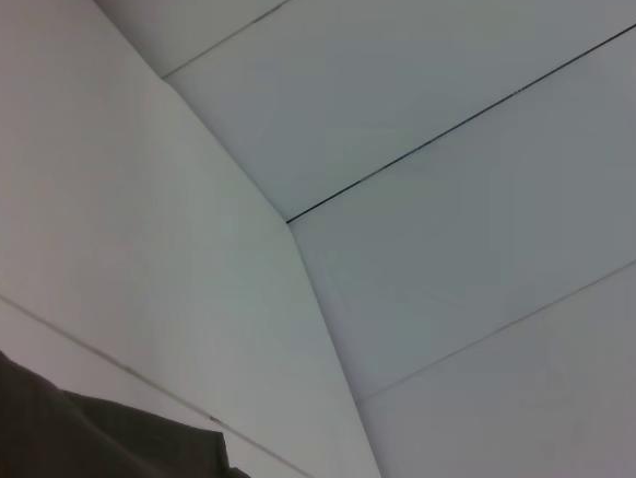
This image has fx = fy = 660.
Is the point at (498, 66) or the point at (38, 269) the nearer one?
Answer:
point at (38, 269)
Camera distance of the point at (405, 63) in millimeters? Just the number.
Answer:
1069
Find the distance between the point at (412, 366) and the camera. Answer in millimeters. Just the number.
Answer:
1023
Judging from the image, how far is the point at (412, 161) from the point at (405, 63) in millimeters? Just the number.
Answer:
194
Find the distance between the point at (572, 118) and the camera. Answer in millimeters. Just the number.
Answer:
1097
